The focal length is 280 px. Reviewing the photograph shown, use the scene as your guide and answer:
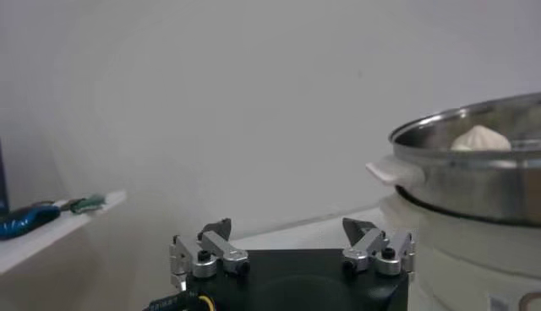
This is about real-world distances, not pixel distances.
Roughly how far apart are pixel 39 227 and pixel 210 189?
0.34m

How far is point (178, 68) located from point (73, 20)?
264 mm

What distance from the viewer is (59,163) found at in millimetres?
707

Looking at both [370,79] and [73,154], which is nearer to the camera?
[370,79]

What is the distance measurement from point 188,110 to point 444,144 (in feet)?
1.75

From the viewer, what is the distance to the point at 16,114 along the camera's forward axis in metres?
0.69

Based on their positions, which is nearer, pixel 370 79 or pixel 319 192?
pixel 370 79

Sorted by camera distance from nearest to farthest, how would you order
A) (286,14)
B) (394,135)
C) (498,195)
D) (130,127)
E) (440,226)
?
(498,195) < (440,226) < (394,135) < (286,14) < (130,127)

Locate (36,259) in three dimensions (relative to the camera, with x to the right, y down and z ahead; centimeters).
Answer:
(-64.3, 27.2, 76.0)

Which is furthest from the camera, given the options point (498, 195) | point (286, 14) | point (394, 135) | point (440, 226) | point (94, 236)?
point (94, 236)

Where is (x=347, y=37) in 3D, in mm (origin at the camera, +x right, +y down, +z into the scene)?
(175, -277, 628)

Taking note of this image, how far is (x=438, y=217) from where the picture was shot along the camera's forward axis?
30.5 centimetres

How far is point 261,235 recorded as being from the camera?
0.70 m

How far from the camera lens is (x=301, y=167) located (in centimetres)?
68.8

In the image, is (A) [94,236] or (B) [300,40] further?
(A) [94,236]

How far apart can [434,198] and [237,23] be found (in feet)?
1.78

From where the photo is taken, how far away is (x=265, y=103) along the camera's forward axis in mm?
662

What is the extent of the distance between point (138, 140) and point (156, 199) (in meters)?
0.16

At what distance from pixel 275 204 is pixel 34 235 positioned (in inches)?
18.50

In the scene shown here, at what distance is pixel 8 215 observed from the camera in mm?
456

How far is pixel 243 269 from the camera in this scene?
0.15 m

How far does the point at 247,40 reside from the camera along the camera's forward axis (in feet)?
2.09

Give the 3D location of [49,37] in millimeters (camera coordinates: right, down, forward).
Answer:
(-518, -287, 647)
